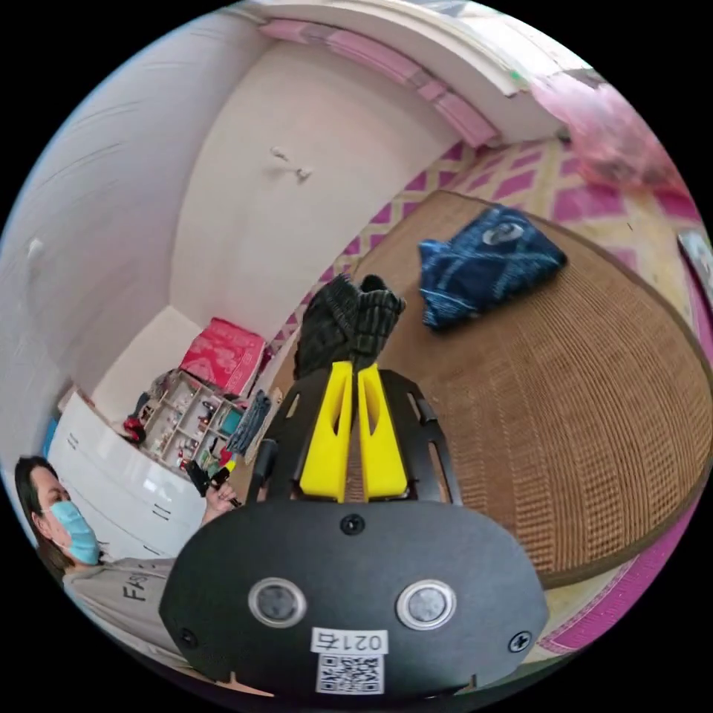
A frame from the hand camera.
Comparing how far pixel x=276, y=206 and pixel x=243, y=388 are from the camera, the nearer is pixel x=276, y=206.
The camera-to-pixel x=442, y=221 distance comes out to 0.83 metres.
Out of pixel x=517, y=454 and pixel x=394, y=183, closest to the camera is pixel x=517, y=454.
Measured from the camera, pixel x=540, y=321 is 0.25 metres away.
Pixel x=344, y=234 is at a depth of 1.86 metres.
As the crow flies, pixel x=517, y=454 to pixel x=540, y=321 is 0.20 metres.
